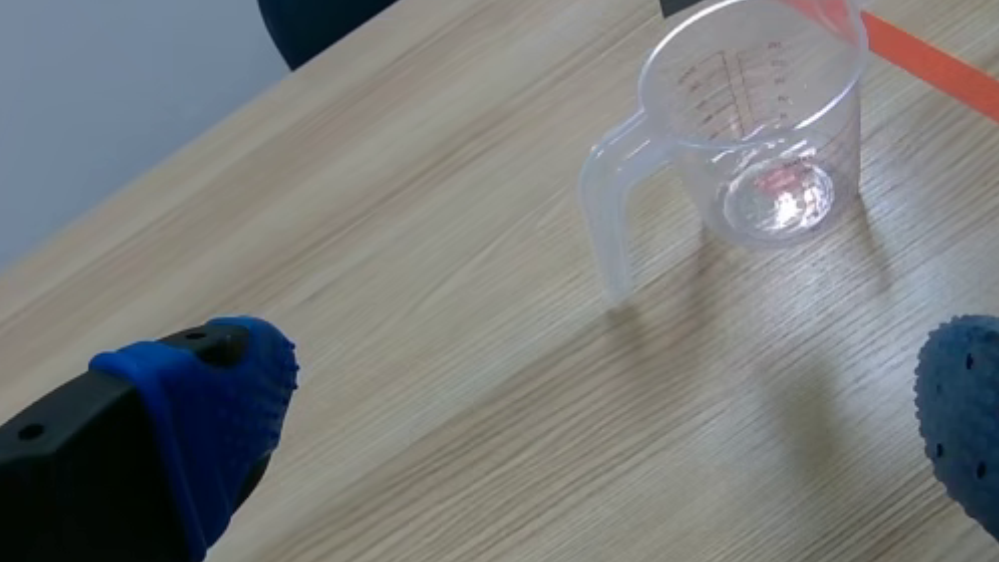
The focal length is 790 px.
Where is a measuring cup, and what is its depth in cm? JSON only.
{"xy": [749, 89], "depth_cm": 37.2}
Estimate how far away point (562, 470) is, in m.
0.348
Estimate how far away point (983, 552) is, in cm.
26.9
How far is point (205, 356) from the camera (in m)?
0.095
